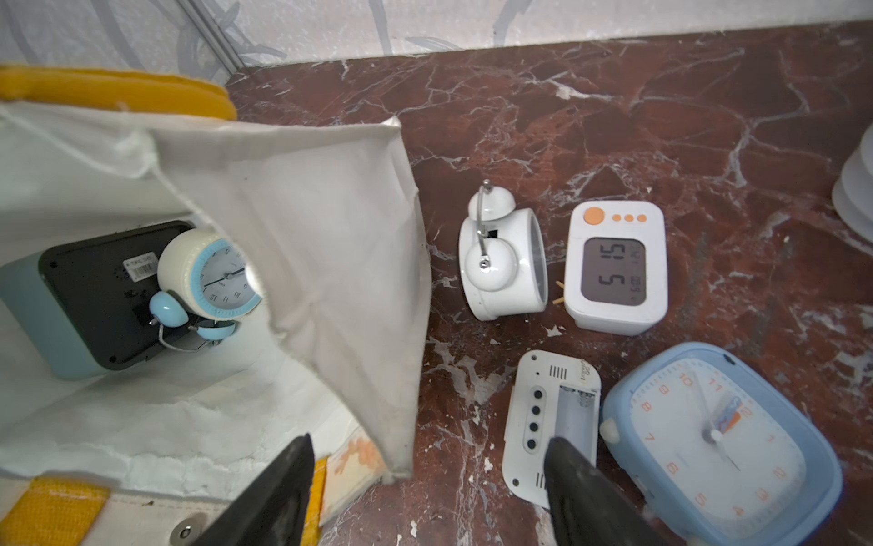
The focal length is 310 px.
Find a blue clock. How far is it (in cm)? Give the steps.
Pixel: (732, 465)
Edges: (657, 514), (779, 393)
Size in the image = √((779 - 657)² + (514 - 393)²) = 172 px
Physical size ≈ 9.6 cm
Distance = focal length · physical size / size in the image = 310 · 9.6 / 172 = 17.3 cm
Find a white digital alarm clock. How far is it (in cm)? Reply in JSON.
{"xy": [616, 241], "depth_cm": 24.2}
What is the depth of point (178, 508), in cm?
18.7
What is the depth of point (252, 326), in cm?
32.6
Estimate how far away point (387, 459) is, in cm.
12.7
